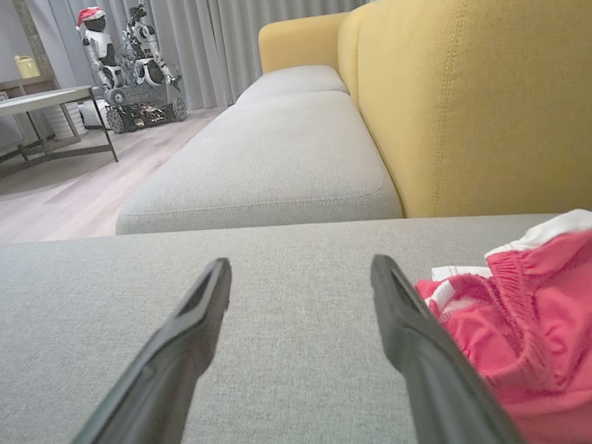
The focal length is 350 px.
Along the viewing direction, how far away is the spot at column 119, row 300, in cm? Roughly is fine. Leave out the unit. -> 35
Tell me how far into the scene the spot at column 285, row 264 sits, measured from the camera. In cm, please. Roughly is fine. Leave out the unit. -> 37
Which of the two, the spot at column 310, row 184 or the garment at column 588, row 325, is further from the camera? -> spot at column 310, row 184
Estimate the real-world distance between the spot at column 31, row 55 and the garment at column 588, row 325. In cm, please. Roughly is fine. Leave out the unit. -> 391
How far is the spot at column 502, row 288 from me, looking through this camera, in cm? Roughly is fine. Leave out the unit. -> 20
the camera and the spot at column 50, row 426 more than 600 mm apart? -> no
